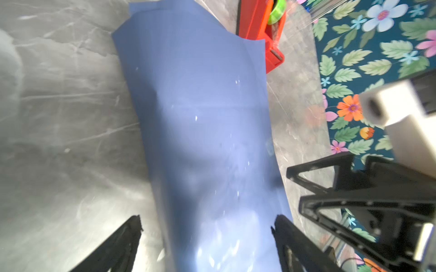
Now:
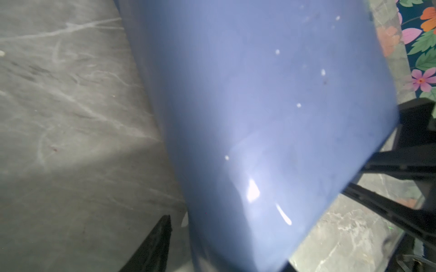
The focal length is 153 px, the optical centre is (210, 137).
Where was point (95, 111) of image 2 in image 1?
[115, 184]
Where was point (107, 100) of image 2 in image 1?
[123, 176]
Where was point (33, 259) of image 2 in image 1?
out of view
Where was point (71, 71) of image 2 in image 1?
[105, 159]
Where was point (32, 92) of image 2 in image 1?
[80, 174]
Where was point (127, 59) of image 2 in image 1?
[139, 148]
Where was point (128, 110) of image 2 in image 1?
[135, 182]
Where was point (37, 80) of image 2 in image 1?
[85, 165]
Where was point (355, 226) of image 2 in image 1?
hidden
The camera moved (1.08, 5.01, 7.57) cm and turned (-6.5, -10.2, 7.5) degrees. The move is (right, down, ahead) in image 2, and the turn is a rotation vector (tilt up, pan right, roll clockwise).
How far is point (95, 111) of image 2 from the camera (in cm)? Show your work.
Match in image 1: (115, 184)
Lens distortion: small
With the camera's turn undone = (115, 184) rotated by (6.5, 10.2, -7.5) degrees = (156, 171)
Shift in x = 156 - 95 = 61 px
Pixels from centre = 156 - 210 = -54 px
Depth = (focal length · move right - pixels from centre · move ahead) / shift = (153 · 1.08 - (-54) · 7.57) / 61 = (165.24 - (-408.78)) / 61 = 574.02 / 61 = 9.4 cm
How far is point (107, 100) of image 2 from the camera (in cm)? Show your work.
Match in image 1: (123, 176)
Lens distortion: small
With the camera's turn undone = (123, 176) rotated by (6.5, 10.2, -7.5) degrees = (162, 164)
Shift in y = 164 - 100 = 64 px
Pixels from centre = 164 - 137 = 27 px
Depth = (focal length · move down - pixels from centre · move ahead) / shift = (153 · 5.01 - 27 · 7.57) / 64 = (766.53 - 204.39) / 64 = 562.14 / 64 = 8.8 cm
